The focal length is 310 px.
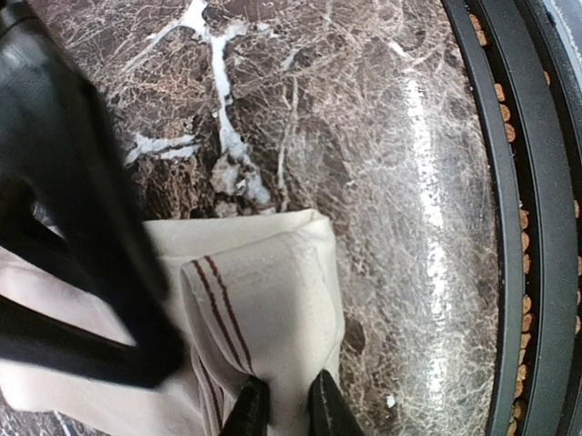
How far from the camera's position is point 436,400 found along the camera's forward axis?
3.66 inches

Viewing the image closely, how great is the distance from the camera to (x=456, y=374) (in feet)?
0.303

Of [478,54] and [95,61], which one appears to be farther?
[95,61]

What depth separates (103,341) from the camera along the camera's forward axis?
2.25 inches

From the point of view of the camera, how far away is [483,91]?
0.313 ft

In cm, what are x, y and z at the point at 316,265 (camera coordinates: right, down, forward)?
(1.0, 1.4, 9.3)

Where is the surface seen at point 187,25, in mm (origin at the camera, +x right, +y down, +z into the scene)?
(-45, -90, 122)

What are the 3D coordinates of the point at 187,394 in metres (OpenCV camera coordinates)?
(-0.039, 0.071, 0.108)

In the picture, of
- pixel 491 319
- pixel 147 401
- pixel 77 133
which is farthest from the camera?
pixel 147 401

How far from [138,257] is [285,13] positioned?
0.116 m

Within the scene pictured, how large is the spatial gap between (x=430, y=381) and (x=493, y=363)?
26 mm

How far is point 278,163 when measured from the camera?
109 millimetres

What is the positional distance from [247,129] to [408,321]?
3.53 inches

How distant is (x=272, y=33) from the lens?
0.113 metres

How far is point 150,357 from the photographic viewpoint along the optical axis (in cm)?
6.2

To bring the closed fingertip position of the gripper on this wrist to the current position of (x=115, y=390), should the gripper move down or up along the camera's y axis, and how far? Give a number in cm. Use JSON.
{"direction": "down", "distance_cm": 2.6}

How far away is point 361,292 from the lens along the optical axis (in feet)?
0.332

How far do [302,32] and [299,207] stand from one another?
0.072m

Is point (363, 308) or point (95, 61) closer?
point (363, 308)

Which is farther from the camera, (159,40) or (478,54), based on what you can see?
(159,40)

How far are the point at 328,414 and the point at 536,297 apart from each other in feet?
0.298

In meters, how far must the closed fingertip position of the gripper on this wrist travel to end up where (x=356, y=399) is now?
0.028

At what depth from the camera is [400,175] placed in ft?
0.331

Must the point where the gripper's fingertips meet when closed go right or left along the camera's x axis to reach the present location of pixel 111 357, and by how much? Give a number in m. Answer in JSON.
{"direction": "left", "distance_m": 0.040}

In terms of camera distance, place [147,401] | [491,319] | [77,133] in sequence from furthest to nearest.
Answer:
[147,401] → [491,319] → [77,133]

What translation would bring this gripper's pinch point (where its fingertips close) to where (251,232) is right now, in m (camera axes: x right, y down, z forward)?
(-0.014, -0.050, 0.016)

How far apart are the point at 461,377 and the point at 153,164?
0.146 m
